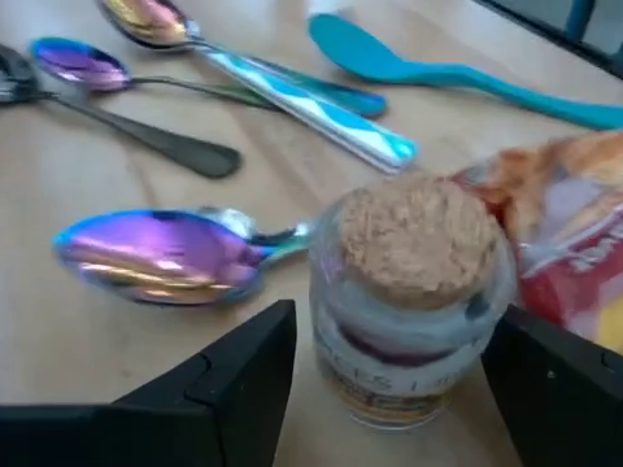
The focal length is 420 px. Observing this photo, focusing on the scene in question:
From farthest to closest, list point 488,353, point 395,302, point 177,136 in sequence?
point 177,136, point 488,353, point 395,302

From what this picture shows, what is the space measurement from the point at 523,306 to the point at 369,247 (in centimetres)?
5.4

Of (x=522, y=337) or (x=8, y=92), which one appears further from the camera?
(x=8, y=92)

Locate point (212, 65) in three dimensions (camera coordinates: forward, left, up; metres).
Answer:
(0.222, 0.051, 0.087)

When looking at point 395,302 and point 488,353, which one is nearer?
point 395,302

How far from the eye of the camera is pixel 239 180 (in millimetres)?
166

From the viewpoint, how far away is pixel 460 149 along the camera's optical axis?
0.173 metres

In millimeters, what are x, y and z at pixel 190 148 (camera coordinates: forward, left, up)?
(177, 49, 35)

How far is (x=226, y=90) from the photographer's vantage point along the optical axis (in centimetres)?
20.4

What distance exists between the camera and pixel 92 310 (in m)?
0.133

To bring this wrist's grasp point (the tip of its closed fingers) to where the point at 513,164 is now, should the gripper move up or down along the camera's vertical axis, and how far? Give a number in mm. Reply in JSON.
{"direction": "up", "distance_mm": 41}

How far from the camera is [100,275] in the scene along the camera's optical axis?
0.114 meters

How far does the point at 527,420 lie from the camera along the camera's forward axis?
0.257 feet

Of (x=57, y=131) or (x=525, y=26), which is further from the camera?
(x=525, y=26)

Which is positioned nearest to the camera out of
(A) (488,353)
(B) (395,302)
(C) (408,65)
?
(B) (395,302)

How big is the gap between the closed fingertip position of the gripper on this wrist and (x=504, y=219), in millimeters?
47

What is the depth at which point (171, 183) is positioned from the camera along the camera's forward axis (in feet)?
0.549

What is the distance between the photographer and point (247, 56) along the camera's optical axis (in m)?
0.215

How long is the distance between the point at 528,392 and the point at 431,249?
0.036 metres

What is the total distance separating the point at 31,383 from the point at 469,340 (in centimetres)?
11.6

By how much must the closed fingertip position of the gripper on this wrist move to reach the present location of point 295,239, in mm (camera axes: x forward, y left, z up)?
(31, 24, 18)

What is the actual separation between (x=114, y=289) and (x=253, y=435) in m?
0.062

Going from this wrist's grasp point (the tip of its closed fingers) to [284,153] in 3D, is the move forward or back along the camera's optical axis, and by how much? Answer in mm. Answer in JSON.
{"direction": "forward", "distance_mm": 67}

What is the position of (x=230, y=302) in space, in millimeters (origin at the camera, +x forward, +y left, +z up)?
(132, 25, -21)

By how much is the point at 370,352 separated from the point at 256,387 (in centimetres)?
2.1

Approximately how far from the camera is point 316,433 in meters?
0.106

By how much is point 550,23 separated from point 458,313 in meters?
0.252
